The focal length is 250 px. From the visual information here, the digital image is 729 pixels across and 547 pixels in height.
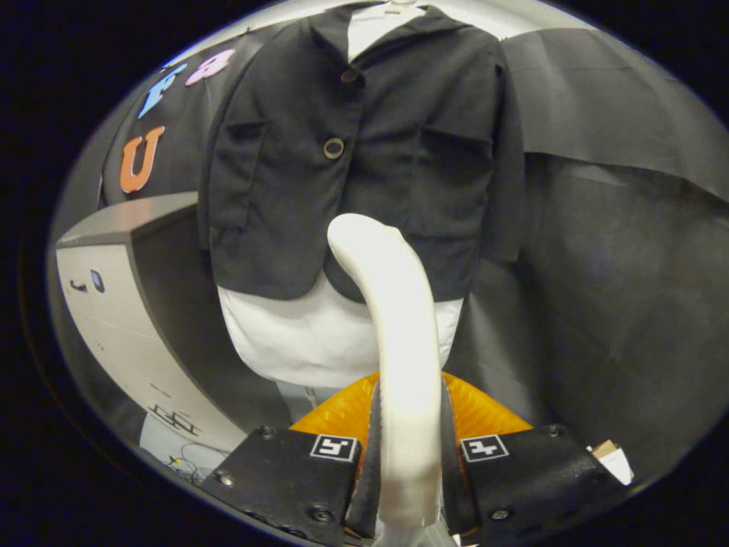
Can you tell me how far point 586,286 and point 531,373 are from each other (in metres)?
0.32

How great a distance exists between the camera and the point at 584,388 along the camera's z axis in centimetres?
28.9

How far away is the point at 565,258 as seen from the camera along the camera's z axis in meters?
0.34

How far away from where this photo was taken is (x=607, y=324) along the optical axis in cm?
25.3

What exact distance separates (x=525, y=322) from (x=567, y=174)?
40.0 centimetres

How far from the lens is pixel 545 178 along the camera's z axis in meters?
0.35

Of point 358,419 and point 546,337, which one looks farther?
point 546,337

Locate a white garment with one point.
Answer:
(303, 335)

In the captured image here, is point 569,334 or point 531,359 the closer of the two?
point 569,334

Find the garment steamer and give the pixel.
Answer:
(399, 335)

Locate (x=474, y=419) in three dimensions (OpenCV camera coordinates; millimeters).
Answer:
(42, 70, 76)

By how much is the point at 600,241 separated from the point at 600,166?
15.3 cm

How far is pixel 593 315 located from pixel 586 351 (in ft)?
0.29

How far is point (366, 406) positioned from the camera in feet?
0.32

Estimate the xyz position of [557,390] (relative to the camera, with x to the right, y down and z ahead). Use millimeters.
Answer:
(425, 317, 365)

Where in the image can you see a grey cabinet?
(121, 304)

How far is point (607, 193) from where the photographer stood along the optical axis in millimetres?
218

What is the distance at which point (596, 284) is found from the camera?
0.906 feet

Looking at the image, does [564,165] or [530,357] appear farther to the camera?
[530,357]

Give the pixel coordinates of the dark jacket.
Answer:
[356,159]

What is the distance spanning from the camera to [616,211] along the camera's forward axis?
21.1cm
